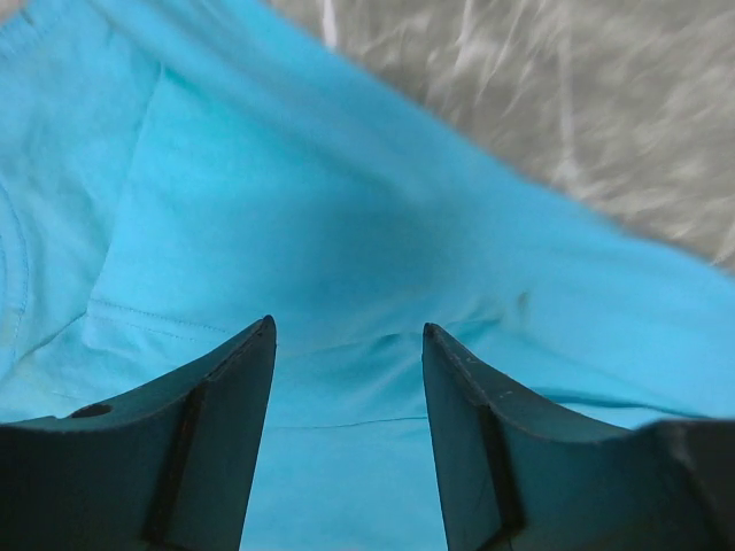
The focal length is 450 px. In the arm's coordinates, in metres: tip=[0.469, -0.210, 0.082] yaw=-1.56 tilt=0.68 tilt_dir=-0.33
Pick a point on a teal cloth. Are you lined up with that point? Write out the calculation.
Teal cloth: pixel (208, 177)
Spot straight below the gripper: (320, 285)
Offset right in the image ≈ -0.045 m
Offset up in the image ≈ 0.048 m
Image right, in the arm's axes = (cos(yaw), sin(yaw)) = (cos(-1.56), sin(-1.56)) = (0.011, -1.000)
Image up, in the arm's axes = (-sin(yaw), cos(yaw)) = (1.000, 0.011)
Move = offset right × image right + offset up × image up = -0.045 × (0.011, -1.000) + 0.048 × (1.000, 0.011) = (0.048, 0.046) m
Goal = tip + move = (0.469, -0.210) + (0.048, 0.046) = (0.517, -0.164) m
Length of the move = √(0.048² + 0.046²) = 0.066 m
Lined up (within 0.02 m)? 0.066 ≥ 0.02, so no
